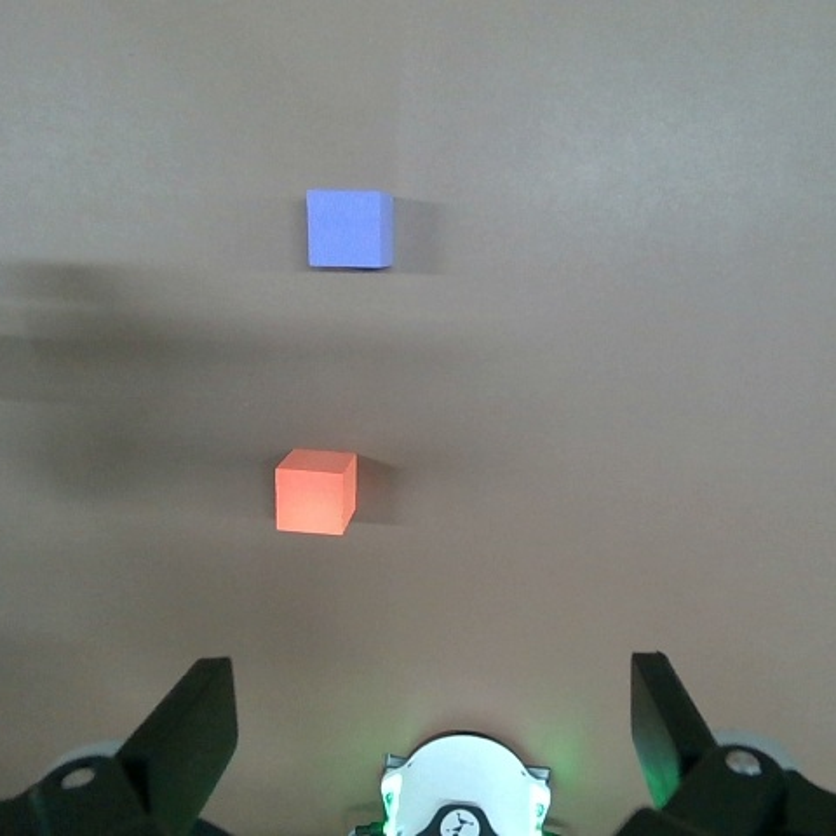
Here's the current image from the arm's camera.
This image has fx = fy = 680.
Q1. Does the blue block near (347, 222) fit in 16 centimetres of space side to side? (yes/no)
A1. Yes

